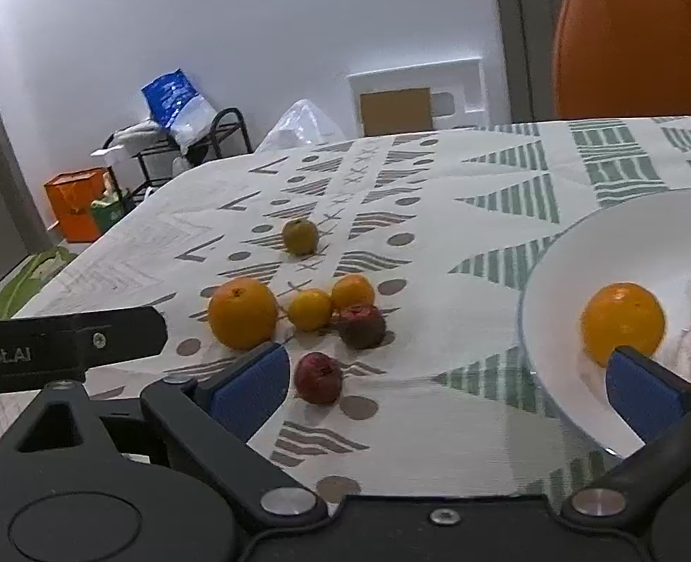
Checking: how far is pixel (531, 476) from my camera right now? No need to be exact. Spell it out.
one hundred eighty-eight millimetres
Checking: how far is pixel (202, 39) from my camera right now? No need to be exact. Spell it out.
one thousand eight hundred two millimetres
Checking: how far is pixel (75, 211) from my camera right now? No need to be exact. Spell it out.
two thousand three hundred thirty-three millimetres
